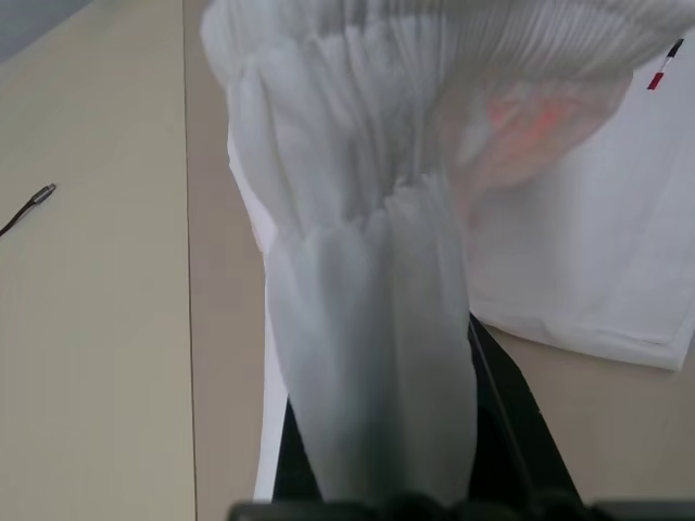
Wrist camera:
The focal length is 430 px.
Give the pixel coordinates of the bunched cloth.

<369, 357>

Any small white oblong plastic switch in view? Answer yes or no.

No

